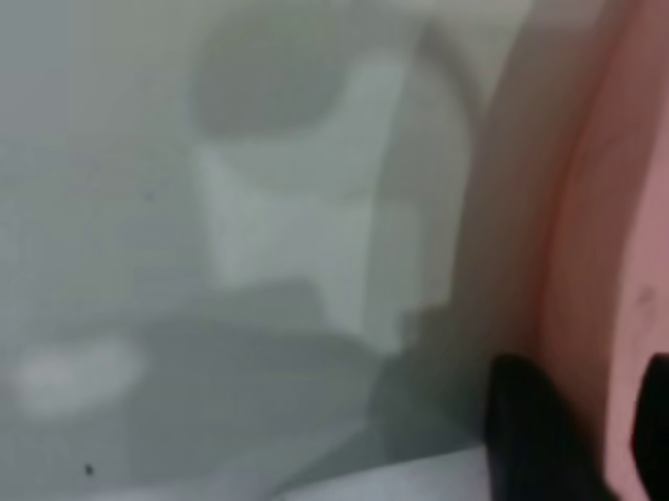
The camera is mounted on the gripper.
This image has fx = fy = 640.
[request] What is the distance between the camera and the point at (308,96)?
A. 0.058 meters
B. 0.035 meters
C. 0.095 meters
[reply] C.
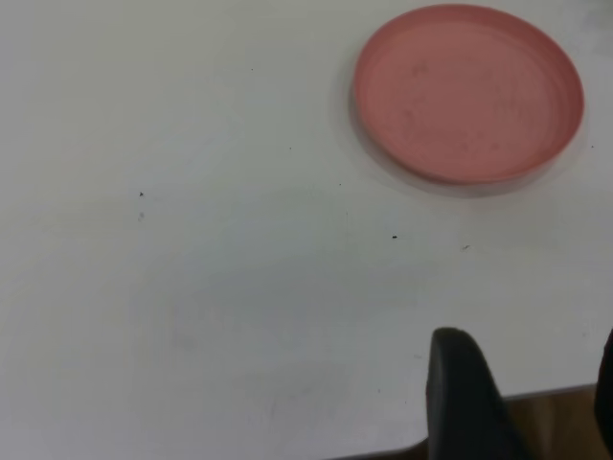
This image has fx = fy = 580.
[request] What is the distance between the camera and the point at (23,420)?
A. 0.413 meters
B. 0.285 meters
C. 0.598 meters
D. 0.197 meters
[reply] A.
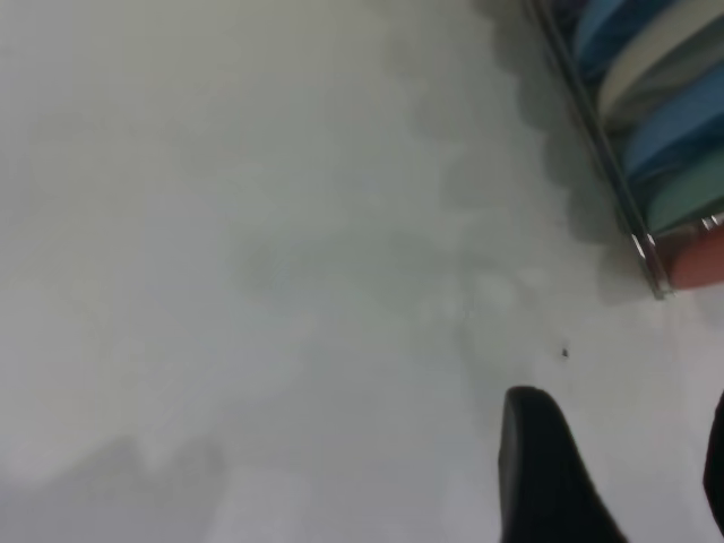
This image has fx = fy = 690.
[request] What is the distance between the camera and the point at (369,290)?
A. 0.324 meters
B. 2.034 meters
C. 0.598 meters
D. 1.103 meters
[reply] A.
